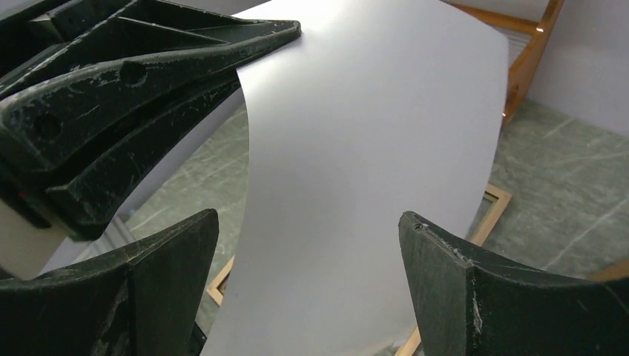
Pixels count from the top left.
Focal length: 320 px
- State whether the white sheet seen at 374,98 appears left or right of the gripper.
(A) left
(B) right
- B
- In the direction the fingers point, how far is the white sheet seen at 374,98 ahead of the jaws?
(A) 9.9 cm
(B) 5.3 cm
(C) 1.5 cm
(D) 2.8 cm
- B
